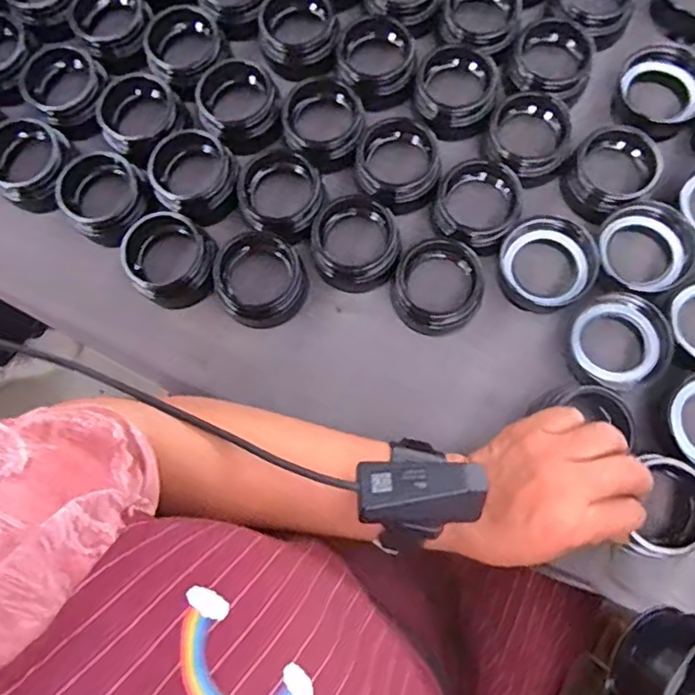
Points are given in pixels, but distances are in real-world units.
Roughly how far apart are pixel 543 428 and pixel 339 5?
1.318 ft

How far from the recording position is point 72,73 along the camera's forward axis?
20.59 inches

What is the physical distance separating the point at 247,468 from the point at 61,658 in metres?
0.152

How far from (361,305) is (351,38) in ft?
0.728

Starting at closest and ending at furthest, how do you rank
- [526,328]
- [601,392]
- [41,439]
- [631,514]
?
[41,439] → [631,514] → [601,392] → [526,328]

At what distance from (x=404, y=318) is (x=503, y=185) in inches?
4.80

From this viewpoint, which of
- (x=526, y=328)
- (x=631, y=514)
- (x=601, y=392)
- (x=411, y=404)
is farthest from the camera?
(x=411, y=404)

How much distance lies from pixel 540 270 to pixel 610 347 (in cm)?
8.0

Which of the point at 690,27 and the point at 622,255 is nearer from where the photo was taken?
the point at 622,255

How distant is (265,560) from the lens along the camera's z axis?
279 millimetres

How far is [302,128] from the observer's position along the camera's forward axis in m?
0.483

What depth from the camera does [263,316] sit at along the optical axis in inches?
17.43

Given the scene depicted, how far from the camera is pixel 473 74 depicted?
456mm

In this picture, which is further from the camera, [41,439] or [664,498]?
[664,498]

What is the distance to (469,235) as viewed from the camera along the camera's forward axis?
0.443 metres

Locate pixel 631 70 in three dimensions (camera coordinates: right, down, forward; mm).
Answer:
(221, -216, 449)

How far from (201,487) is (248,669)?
0.402 ft

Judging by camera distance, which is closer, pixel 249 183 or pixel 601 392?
pixel 601 392

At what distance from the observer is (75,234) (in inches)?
18.67

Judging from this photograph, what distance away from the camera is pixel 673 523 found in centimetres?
38.0

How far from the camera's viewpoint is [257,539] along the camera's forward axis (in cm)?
29.4

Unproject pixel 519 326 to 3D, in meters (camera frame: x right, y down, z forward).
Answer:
(0.129, -0.015, 0.428)

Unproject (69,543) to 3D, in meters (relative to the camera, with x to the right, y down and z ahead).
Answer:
(-0.110, 0.078, 0.234)
